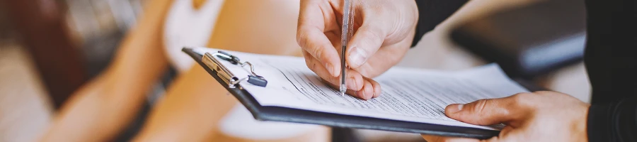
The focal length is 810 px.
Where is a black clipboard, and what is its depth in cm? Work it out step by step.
Location: (335, 118)
Opposite edges: (182, 50), (499, 133)
Span in the image = sqrt((499 - 182)^2 + (133 - 50)^2) = 328 px
Real span ≈ 29.1 cm
Distance from the camera = focal length * real span / span in the image = 810 * 29.1 / 328 = 71.9 cm
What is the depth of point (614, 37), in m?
1.030
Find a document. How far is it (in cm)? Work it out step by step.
Location: (393, 96)
Opposite edges: (197, 51), (526, 91)
Span in the image = sqrt((526 - 197)^2 + (91 - 51)^2) = 331 px
Real span ≈ 34.6 cm
Distance from the camera = focal length * real span / span in the image = 810 * 34.6 / 331 = 84.7 cm
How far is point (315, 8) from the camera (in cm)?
86.0
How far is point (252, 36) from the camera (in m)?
1.101
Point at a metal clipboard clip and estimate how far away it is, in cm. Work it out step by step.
Location: (227, 72)
Opposite edges: (203, 56), (266, 84)
Span in the image = sqrt((266 - 203)^2 + (84 - 56)^2) = 69 px
Real span ≈ 6.6 cm
Distance from the camera = focal length * real span / span in the image = 810 * 6.6 / 69 = 77.5 cm
